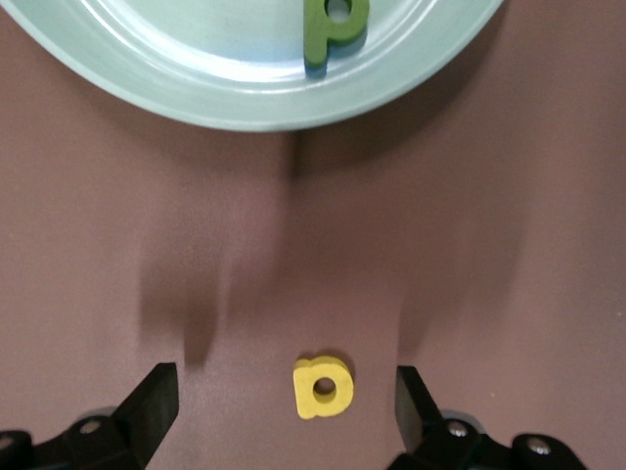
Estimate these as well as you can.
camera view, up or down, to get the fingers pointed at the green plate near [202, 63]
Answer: up
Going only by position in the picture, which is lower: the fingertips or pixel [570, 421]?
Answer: pixel [570, 421]
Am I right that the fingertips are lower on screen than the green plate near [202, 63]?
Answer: yes
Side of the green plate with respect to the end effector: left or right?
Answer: left
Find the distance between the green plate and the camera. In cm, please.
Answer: 14.1
